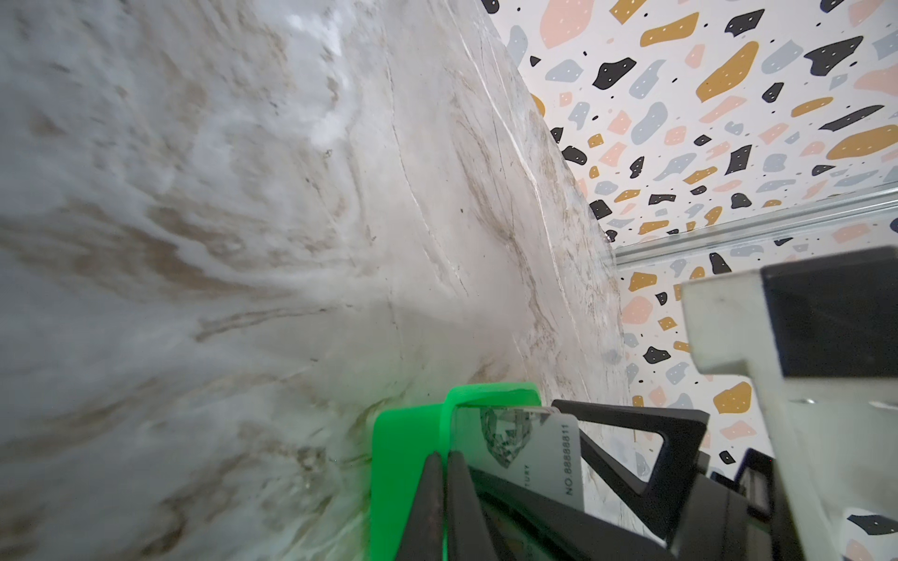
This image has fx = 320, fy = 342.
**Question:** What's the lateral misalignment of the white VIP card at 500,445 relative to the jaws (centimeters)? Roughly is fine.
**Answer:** Looks like 2 cm right.

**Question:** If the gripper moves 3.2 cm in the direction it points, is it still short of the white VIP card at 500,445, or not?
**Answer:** nope

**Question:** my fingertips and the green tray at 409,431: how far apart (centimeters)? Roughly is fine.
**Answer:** Close to 2 cm.

